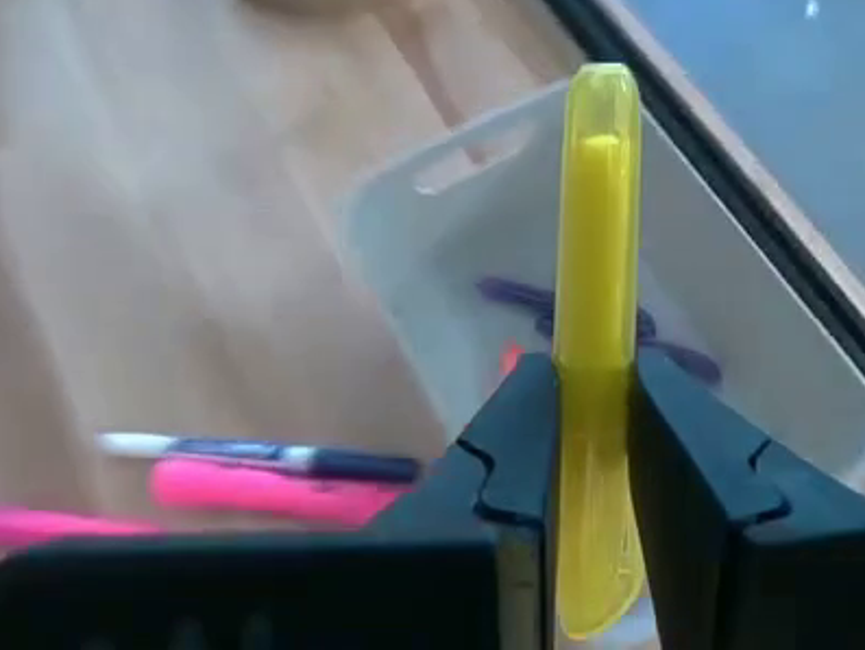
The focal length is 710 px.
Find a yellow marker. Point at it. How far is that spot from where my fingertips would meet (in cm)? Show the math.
Where the fingertips would meet: at (599, 379), depth ~ 10.9 cm
Yellow marker: at (591, 299), depth ~ 8.5 cm
Ahead = object depth - fingertip depth = 8.5 - 10.9 = -2.4 cm
Right of the fingertips ~ -0.3 cm
Down from the fingertips ~ -1.4 cm
Distance = sqrt(ahead**2 + right**2 + down**2) = sqrt((-2.4)**2 + (-0.3)**2 + (-1.4)**2) = 2.8 cm
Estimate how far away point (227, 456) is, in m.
0.300
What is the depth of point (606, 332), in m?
0.086
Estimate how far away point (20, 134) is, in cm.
37.6
